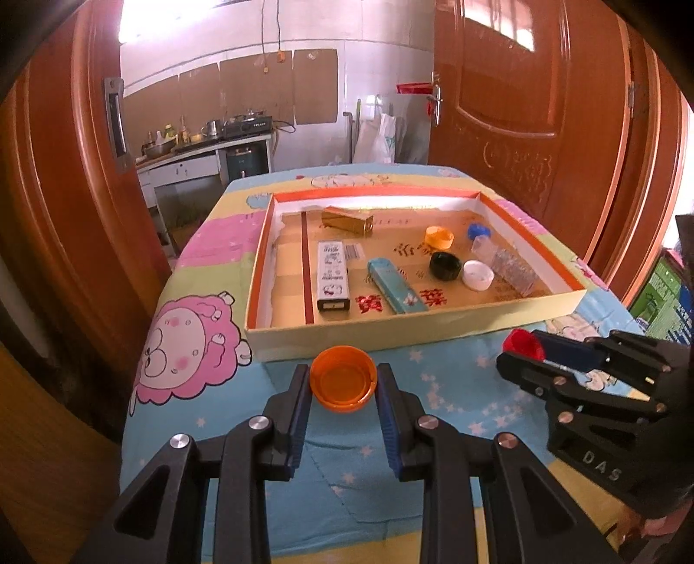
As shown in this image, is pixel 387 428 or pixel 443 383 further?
pixel 443 383

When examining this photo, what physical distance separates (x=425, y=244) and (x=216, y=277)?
0.21m

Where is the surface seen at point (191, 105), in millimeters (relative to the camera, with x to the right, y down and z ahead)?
(-1170, -1511, 1350)

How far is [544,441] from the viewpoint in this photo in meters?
0.12

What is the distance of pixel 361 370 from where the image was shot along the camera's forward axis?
0.12m

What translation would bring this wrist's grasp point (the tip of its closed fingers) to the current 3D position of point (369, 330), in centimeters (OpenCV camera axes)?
(1.5, -1.9, 2.8)

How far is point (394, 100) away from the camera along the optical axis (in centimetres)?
168.0

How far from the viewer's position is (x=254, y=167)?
4.914ft

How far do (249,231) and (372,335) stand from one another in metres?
0.22

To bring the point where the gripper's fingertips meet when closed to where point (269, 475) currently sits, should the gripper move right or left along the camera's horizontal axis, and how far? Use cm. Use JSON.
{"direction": "left", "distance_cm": 2.2}

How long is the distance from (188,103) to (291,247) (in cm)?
213.9

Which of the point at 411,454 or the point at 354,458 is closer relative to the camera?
the point at 411,454

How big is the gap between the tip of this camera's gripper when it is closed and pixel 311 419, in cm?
3.8

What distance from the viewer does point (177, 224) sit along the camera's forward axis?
5.371 feet

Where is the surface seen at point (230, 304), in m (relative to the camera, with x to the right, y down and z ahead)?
(-0.096, 0.001, 0.209)

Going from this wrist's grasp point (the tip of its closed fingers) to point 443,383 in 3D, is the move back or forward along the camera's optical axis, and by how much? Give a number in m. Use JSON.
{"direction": "forward", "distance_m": 0.026}

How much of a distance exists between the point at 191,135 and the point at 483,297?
2263 mm

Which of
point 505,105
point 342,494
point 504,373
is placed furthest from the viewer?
point 505,105

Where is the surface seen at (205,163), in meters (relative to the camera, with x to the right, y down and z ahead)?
(-0.859, -0.862, 1.313)

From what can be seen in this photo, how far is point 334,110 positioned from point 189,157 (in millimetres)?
1142

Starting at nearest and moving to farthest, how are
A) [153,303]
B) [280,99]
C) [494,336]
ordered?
1. [494,336]
2. [153,303]
3. [280,99]

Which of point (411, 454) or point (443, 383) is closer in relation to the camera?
point (411, 454)

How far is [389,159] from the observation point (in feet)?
4.43

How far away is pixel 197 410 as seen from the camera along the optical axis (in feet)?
0.45

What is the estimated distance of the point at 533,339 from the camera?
14.2 cm

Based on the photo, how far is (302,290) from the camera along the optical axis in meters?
0.22

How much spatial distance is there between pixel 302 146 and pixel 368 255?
6.426ft
